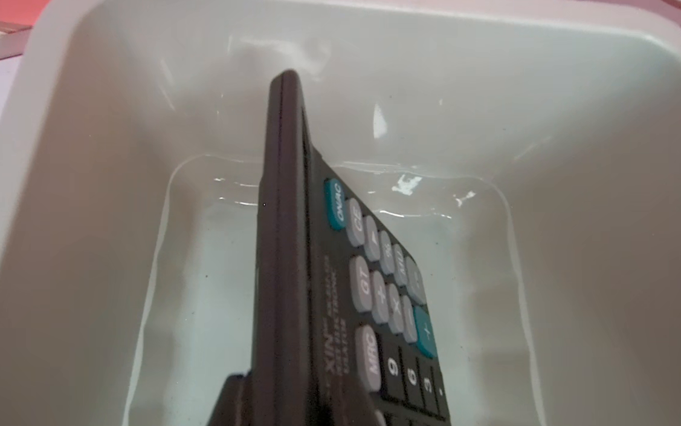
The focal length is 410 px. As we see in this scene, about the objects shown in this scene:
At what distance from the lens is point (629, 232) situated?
164mm

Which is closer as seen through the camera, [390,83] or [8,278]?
[8,278]

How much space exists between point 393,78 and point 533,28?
50mm

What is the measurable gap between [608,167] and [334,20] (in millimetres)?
123

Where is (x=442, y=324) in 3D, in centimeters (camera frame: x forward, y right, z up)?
(25.3, 5.8, -5.9)

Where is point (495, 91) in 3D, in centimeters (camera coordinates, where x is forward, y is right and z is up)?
(16.8, 6.2, 4.7)

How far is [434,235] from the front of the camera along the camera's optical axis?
0.873ft

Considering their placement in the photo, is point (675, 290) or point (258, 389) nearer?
point (258, 389)

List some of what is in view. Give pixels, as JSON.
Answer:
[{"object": "black calculator", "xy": [286, 245]}]

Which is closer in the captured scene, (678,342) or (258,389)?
(258,389)

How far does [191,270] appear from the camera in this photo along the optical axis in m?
0.236

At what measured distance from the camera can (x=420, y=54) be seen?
0.485 ft

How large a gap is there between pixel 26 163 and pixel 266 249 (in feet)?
0.232

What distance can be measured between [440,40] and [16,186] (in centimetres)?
13.6

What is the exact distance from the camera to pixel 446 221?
268mm

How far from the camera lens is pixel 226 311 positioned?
23.4 cm

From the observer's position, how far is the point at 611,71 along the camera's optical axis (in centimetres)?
15.2

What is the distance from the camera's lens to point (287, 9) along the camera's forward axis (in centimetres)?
12.7
